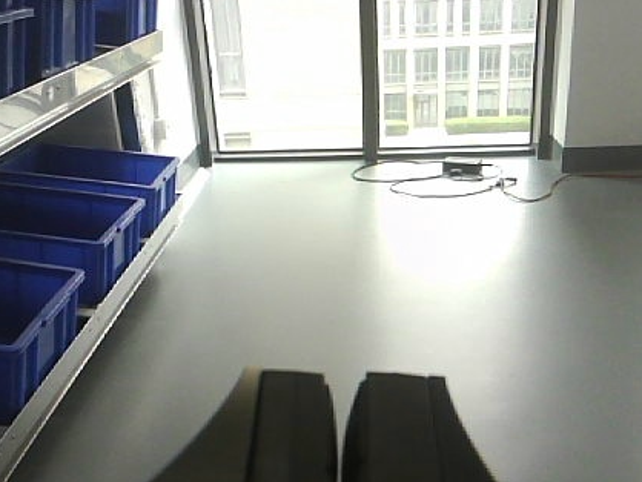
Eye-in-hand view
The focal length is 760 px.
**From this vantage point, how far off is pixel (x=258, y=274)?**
2.40 m

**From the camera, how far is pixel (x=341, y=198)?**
3.02 m

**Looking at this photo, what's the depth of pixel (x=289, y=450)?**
0.10 m

